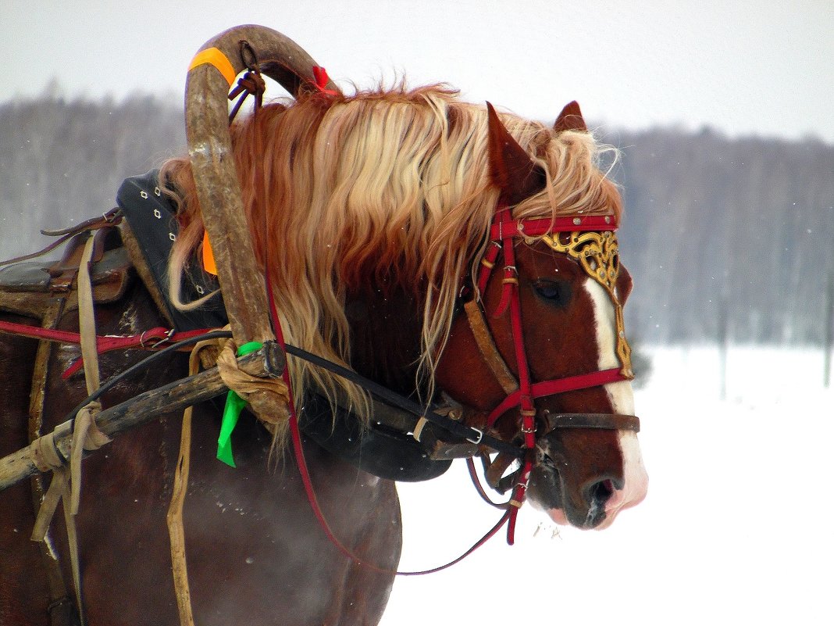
(1) So how far away from us is the surface at (484,169) in this picture? Measure in metres. Digits only.
Solution: 1.66
(2) Quick one: depth of the gold ornament on browband seen at (603,272)? Measure in metres. Digits only.
Solution: 1.62
(3) Need depth of the bridle seen at (522,387) from the camera. Measure in metres. Digits only.
Solution: 1.62
(4) Say how far the bridle seen at (522,387) is from the surface at (574,445). Measure in metres. Digits only.
Solution: 0.13
(5) How far away from the viewer does the twisted rope knot seen at (254,387) sit? Measure in metres. Digits only.
Solution: 1.52
